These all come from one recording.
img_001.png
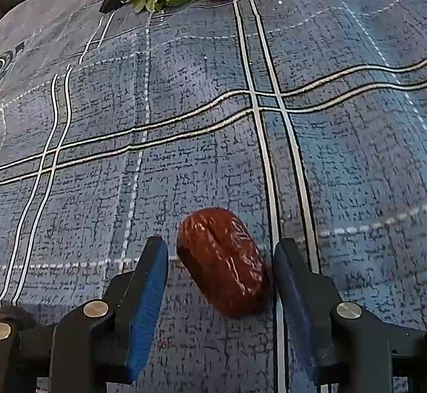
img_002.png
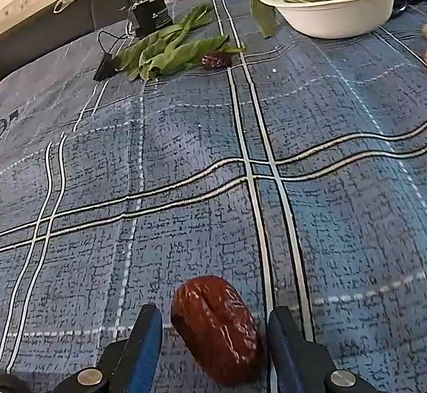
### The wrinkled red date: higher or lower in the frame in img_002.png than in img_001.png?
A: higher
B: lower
B

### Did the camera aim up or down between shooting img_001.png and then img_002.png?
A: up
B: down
A

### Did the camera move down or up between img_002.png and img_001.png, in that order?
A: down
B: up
A

